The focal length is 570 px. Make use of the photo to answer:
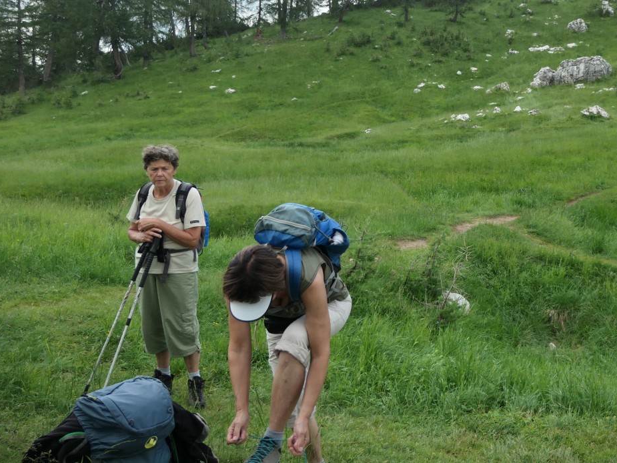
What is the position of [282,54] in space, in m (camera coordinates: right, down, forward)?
(-1.72, -11.73, 37.43)

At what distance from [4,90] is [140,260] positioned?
5011cm

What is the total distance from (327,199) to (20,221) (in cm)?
612

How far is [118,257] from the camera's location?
8.52 meters

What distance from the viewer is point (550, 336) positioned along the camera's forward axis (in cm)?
801

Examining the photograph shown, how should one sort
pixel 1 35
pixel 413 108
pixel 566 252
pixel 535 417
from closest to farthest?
pixel 535 417 → pixel 566 252 → pixel 413 108 → pixel 1 35

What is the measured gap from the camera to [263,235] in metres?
3.02

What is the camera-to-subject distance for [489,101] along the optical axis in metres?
27.0

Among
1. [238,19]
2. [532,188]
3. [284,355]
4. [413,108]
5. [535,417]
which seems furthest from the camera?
[238,19]

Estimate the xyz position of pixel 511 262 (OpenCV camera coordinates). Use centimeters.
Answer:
(323, 49, 899)

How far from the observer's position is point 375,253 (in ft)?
26.4

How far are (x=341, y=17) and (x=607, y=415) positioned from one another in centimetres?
4387

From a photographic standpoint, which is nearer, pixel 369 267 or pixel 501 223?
pixel 369 267

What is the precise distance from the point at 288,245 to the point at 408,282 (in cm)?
535

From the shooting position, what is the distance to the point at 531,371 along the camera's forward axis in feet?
18.1

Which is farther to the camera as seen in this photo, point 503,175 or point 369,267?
point 503,175

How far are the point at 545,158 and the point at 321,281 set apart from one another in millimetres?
14711

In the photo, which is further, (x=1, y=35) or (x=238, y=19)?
(x=238, y=19)

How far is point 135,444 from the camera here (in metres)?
2.95

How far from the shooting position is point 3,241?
27.2ft

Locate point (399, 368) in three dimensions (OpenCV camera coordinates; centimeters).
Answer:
(86, 130, 537)

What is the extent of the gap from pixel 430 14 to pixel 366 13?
17.4 ft

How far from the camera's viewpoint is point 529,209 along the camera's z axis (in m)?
12.4
